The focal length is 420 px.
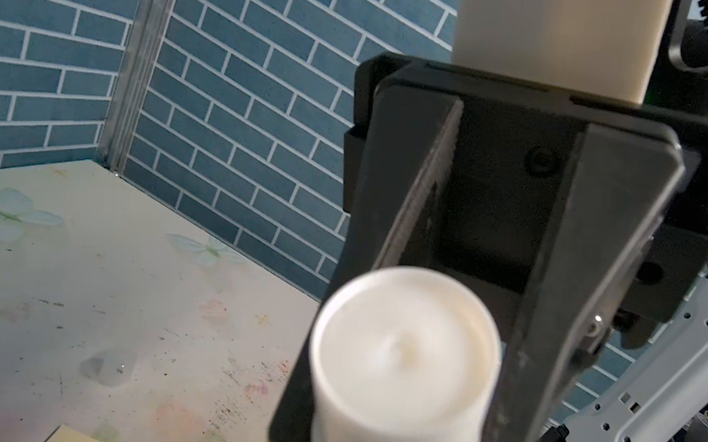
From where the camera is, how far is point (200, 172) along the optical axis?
77.1 cm

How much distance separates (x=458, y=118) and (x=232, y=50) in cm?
68.5

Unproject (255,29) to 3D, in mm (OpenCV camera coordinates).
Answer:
(-153, -281, 692)

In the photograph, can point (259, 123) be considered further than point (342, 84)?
Yes

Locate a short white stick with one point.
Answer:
[401, 368]

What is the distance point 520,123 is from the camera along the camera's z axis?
0.10 metres

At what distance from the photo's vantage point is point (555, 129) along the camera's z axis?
9.5cm

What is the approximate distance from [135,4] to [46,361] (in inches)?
20.85

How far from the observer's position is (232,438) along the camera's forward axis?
41.0 centimetres

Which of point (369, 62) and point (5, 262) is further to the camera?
point (5, 262)

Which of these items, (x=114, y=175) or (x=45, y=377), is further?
(x=114, y=175)

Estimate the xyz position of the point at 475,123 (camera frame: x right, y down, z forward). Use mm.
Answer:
(30, -22, 104)

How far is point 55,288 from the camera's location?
0.47 m

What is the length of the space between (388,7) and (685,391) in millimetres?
573

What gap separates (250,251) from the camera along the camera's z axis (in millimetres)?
781

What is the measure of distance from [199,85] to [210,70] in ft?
0.10

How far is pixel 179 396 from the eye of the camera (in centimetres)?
42.3

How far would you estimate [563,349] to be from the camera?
0.07m
